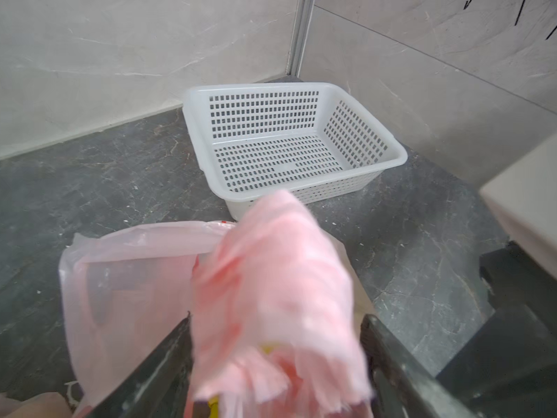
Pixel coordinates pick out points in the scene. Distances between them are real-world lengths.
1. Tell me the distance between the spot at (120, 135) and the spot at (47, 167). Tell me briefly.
Around 5.0 inches.
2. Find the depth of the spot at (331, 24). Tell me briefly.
Somewhere near 27.2 inches.
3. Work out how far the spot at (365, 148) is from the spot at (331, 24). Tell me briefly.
That's roughly 18.0 inches.
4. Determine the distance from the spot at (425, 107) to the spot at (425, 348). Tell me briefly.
I'd say 22.2 inches.
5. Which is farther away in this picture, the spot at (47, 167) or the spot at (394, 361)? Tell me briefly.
The spot at (47, 167) is farther.
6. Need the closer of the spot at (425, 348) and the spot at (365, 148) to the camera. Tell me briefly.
The spot at (425, 348) is closer.
